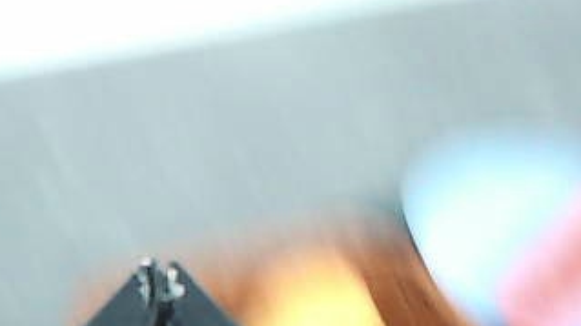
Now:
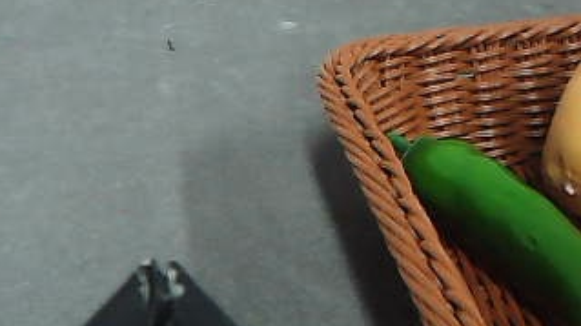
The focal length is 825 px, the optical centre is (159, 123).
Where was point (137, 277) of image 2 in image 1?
on the gripper
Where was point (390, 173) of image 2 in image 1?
out of view
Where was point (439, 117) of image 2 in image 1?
hidden
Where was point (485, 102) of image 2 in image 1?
hidden
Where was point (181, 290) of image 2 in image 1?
on the gripper
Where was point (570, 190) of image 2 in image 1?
out of view
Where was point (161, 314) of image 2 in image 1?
on the gripper
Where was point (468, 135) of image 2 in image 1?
hidden
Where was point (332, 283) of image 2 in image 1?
out of view
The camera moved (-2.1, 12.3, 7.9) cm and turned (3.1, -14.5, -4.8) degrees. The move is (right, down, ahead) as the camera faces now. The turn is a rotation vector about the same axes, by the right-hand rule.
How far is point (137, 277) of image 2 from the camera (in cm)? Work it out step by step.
Match in image 1: it moves with the camera, so can't triangulate
Depth by eye ≈ 12.5 cm
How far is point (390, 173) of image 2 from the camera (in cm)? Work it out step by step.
Match in image 1: out of view, so can't triangulate
Depth by eye ≈ 28.1 cm
